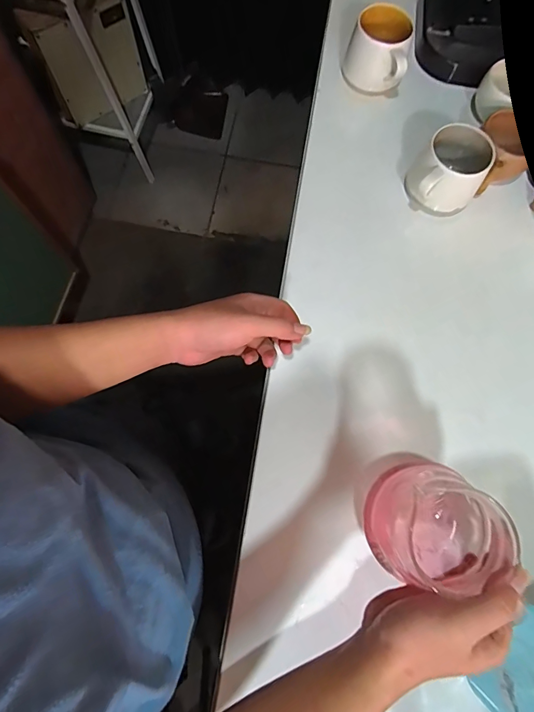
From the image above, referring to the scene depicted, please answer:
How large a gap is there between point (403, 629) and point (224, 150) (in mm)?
1802

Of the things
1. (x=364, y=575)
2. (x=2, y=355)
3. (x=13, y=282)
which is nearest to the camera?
(x=2, y=355)

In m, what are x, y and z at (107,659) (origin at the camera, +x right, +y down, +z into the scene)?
(-0.090, 0.170, 0.222)

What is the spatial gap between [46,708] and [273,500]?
0.923ft

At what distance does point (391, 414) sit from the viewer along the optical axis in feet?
1.521

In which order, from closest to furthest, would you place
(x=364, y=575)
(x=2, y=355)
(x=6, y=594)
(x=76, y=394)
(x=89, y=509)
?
(x=6, y=594), (x=89, y=509), (x=2, y=355), (x=76, y=394), (x=364, y=575)

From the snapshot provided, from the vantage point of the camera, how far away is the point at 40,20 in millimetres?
1137

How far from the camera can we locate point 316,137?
561 mm

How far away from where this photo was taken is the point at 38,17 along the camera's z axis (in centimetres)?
113.1

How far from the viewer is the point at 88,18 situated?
118.9 cm

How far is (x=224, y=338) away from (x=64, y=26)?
4.308 ft

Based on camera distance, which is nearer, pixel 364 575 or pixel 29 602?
pixel 29 602

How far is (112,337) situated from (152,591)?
20.3cm

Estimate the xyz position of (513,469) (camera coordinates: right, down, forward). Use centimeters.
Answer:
(28.2, 13.1, 45.4)

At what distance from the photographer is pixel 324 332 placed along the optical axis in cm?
48.9

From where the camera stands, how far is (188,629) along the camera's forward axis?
0.325m

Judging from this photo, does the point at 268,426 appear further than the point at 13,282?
No

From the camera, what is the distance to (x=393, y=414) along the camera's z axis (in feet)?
1.522

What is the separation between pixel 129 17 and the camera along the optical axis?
1.291 m

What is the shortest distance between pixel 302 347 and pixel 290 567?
241mm

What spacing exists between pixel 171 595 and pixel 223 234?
1.454 m

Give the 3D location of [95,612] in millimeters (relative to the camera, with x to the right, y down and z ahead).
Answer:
(-99, 148, 229)

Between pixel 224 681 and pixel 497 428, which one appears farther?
pixel 497 428
